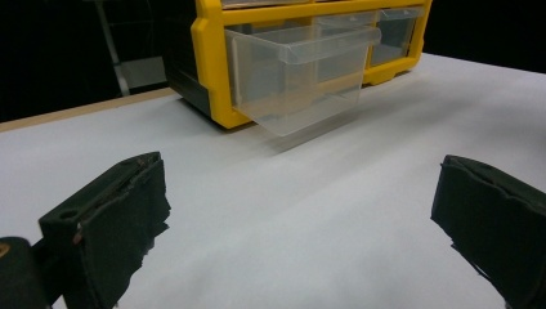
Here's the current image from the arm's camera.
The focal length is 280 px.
Q: quick check: the point at (x=281, y=93) or the point at (x=148, y=79) closer to cam?
A: point at (x=281, y=93)
Q: What's the z-distance of the point at (x=480, y=240) from the camera? Measure in centimeters. Roughly is fine. Just the number.
A: 6
Q: Need depth of the point at (x=354, y=68) from the camera. Measure in centimeters. Roughly is fine. Just the number.
A: 28
Q: The point at (x=357, y=173) — depth? Measure in centimeters. Roughly is fine. Just the number.
A: 24
